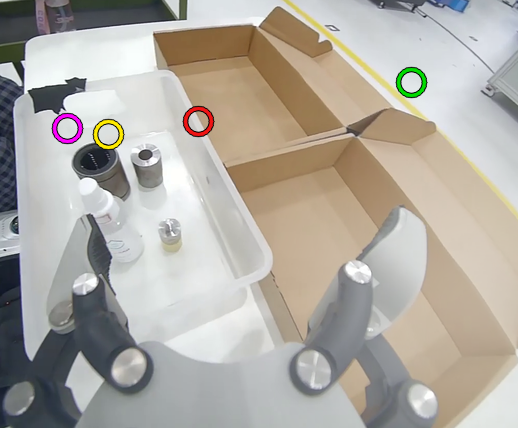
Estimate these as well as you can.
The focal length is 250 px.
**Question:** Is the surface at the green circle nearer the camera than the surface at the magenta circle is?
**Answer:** no

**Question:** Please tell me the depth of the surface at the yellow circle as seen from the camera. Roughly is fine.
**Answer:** 332 millimetres

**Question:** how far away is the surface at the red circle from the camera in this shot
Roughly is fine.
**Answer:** 281 millimetres

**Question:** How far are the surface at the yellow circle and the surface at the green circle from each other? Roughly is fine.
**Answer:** 2483 millimetres

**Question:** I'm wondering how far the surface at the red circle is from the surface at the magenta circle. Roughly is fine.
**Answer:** 182 millimetres

